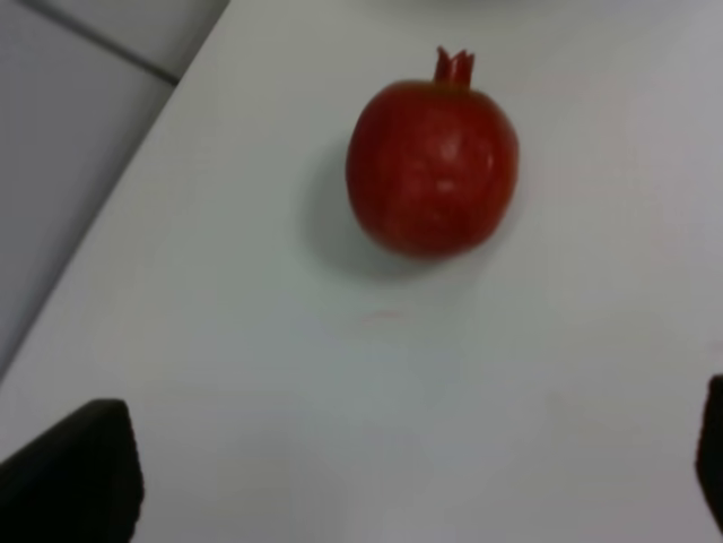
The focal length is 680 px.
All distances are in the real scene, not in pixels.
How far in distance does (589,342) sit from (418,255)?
91 mm

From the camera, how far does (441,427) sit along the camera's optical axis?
1.077 ft

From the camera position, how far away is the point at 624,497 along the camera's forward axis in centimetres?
30.5

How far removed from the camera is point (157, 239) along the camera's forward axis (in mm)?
376

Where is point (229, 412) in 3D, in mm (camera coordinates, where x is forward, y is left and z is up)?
(357, 72, -71)

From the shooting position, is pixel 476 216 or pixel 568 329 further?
pixel 568 329

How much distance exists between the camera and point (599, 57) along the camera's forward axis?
325 millimetres

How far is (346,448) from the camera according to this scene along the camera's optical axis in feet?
1.114

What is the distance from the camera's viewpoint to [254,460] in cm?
35.1

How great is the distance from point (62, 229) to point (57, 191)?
2.7 cm

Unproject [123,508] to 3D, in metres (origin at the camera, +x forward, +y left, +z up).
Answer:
(0.113, 0.040, -0.038)

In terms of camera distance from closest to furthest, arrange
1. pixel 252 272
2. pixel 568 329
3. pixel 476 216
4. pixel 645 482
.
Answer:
pixel 645 482
pixel 476 216
pixel 568 329
pixel 252 272

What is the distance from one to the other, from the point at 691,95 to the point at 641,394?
0.447 ft

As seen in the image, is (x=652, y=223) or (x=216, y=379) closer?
(x=652, y=223)

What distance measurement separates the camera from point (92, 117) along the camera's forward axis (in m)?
0.356

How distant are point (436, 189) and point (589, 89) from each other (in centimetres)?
10.9

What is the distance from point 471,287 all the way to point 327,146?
0.105m

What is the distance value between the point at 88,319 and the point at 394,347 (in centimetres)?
17.5

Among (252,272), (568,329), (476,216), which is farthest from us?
(252,272)

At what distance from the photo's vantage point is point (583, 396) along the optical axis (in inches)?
12.31

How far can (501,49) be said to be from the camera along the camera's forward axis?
0.337m

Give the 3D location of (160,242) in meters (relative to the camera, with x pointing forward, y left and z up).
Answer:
(0.376, 0.113, 0.018)
